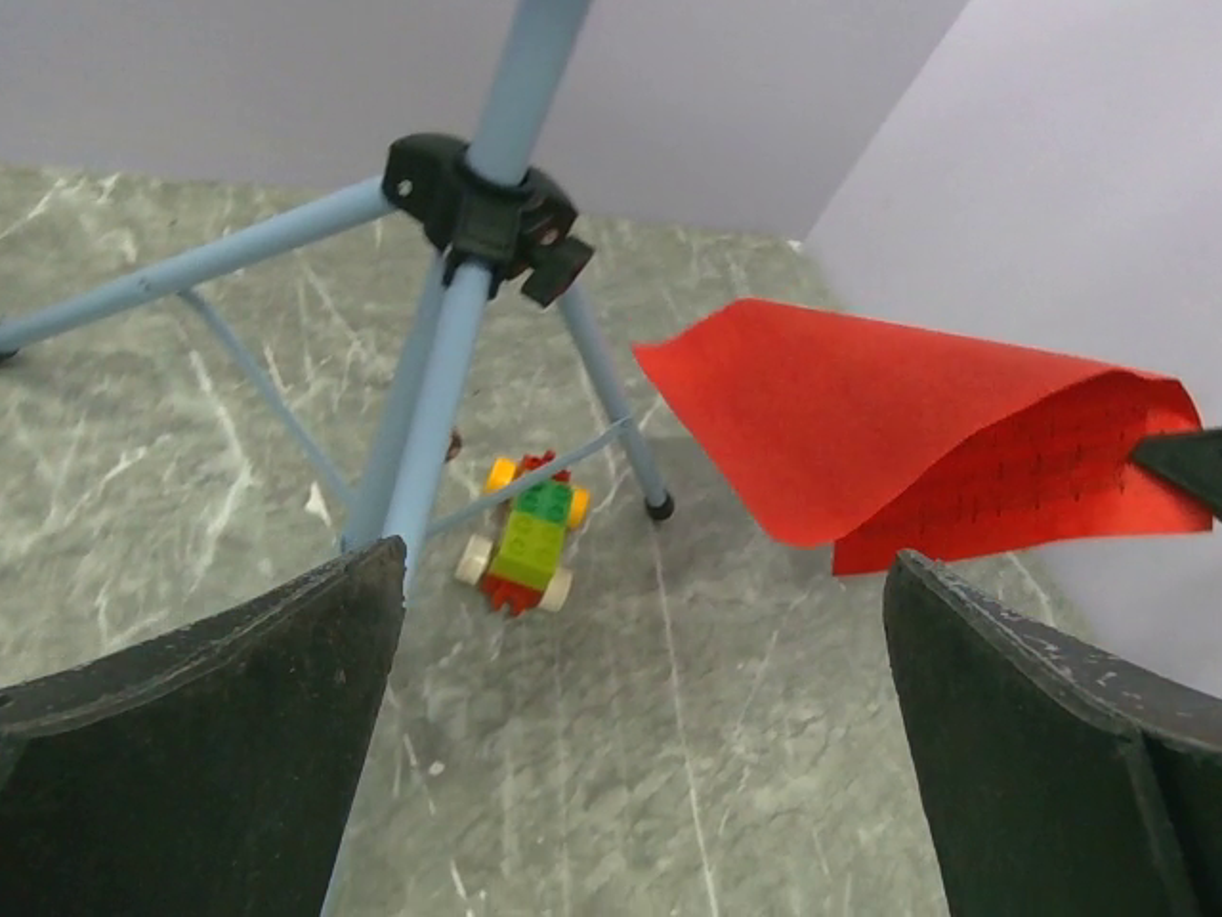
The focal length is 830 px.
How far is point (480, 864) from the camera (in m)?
0.377
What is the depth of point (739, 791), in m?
0.465
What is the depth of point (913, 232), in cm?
87.3
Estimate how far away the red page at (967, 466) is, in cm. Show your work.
Physical size ≈ 25.7 cm
Endpoints: (677, 415), (1201, 508)
Apparent size = √((1201 − 677)² + (508 − 415)²) = 532 px
Depth = focal length × physical size ÷ apparent size = 830 × 25.7 ÷ 532 = 40.1 cm
